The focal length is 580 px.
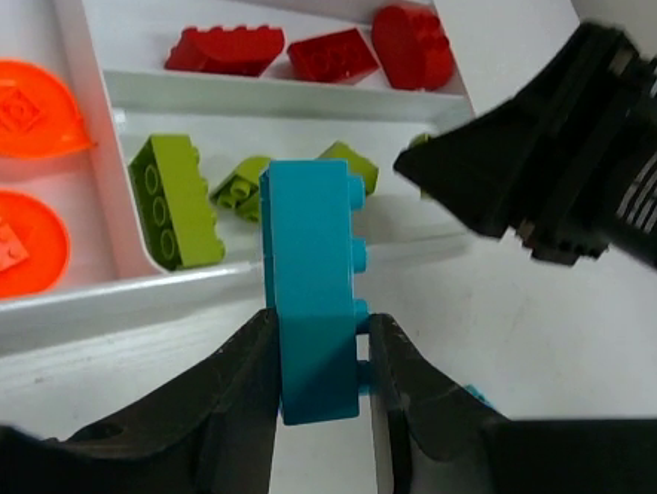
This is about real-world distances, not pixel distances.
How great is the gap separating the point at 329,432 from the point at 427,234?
15.6 cm

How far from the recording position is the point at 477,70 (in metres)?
0.51

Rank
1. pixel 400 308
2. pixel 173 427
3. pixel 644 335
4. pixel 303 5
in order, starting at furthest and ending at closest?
pixel 644 335, pixel 303 5, pixel 400 308, pixel 173 427

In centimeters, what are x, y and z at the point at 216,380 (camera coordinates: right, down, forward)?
(-1.9, 2.2, 9.7)

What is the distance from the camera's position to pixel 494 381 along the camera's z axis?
39.0 centimetres

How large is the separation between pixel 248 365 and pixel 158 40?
271 mm

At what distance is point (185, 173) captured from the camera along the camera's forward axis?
0.27m

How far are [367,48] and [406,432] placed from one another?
1.154 feet

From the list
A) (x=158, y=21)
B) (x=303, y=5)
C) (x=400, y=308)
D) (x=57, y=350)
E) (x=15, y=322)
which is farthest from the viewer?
(x=303, y=5)

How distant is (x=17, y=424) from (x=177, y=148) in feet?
0.44

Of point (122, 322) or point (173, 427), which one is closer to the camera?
point (173, 427)

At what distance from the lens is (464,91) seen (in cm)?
41.8

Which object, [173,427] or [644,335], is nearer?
[173,427]

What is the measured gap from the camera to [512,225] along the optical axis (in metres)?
0.27

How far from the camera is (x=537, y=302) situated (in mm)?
445

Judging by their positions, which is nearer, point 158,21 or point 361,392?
point 361,392

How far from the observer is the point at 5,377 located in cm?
23.6

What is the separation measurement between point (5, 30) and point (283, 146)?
14.9cm

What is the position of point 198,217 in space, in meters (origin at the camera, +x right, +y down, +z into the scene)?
(-0.058, -0.013, 0.266)

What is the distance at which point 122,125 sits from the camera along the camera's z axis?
296 millimetres

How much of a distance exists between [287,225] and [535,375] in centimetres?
33.5

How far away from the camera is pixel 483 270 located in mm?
422

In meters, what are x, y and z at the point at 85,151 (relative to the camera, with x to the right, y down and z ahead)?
(-0.115, -0.045, 0.281)
